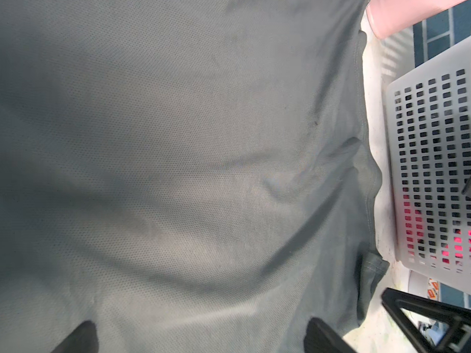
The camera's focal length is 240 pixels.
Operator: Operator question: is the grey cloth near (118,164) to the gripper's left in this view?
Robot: yes
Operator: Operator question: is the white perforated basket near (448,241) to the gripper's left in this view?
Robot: no
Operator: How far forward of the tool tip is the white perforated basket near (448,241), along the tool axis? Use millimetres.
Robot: 205
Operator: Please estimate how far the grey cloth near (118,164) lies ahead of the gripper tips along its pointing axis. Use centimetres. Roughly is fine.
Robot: 7
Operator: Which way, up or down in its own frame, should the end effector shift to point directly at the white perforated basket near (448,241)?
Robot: down
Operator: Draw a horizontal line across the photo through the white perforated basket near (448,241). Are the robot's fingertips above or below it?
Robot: below
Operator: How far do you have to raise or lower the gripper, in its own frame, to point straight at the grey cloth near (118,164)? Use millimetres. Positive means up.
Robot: 35
